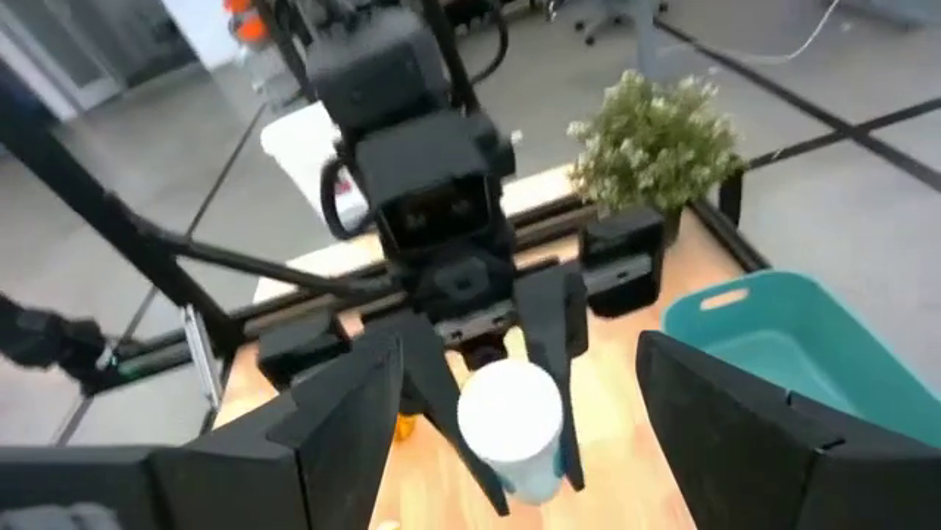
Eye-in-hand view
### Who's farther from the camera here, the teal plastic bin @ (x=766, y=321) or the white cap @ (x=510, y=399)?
The teal plastic bin

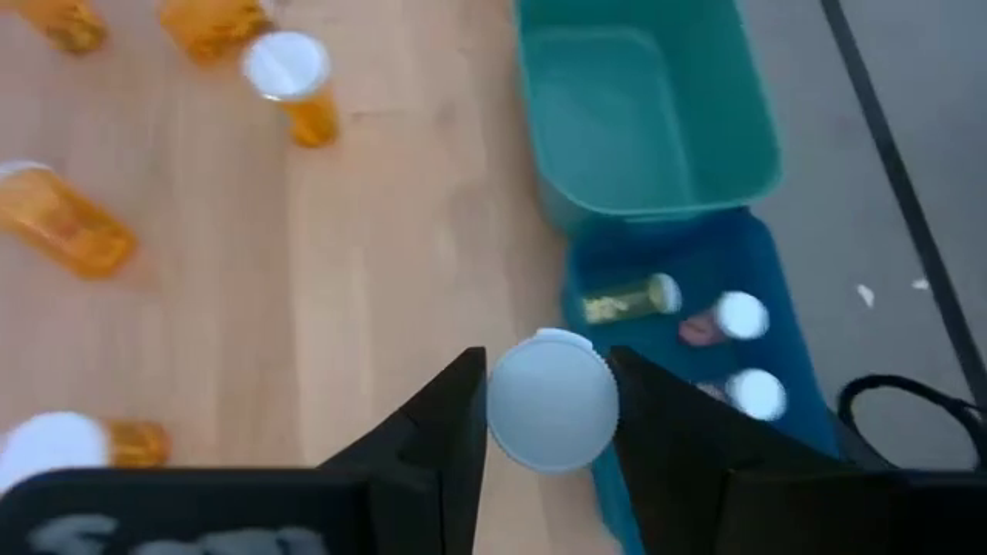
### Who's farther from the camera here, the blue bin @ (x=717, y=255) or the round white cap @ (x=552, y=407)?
The blue bin

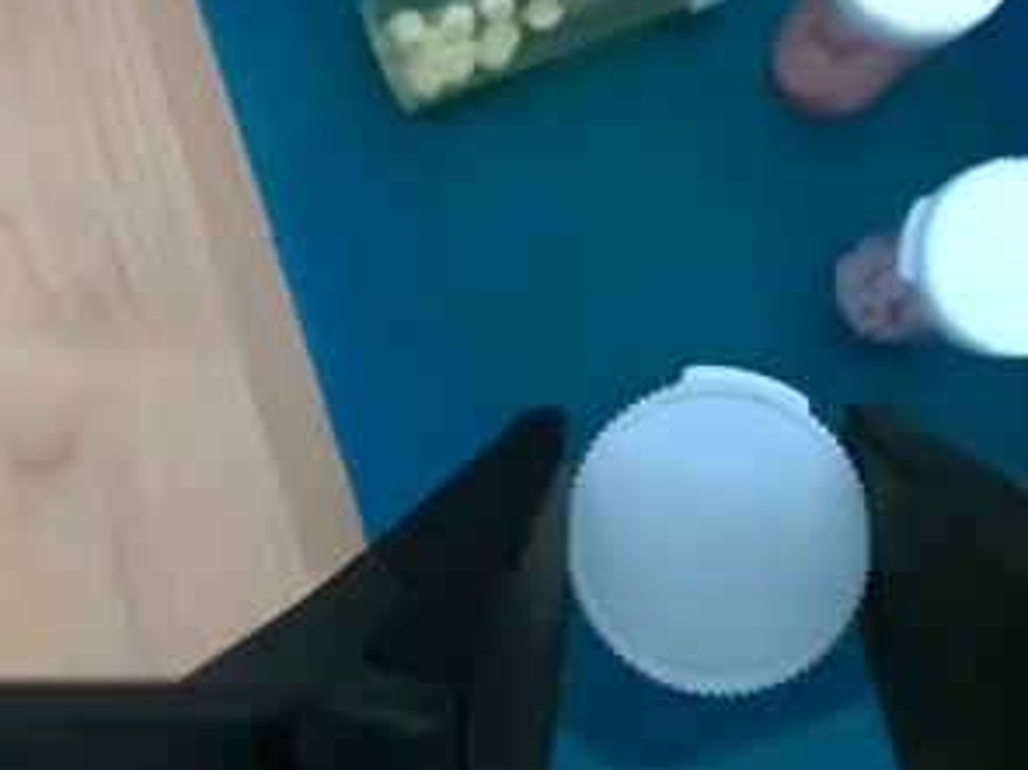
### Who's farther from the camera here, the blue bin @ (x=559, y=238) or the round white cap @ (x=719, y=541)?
The blue bin

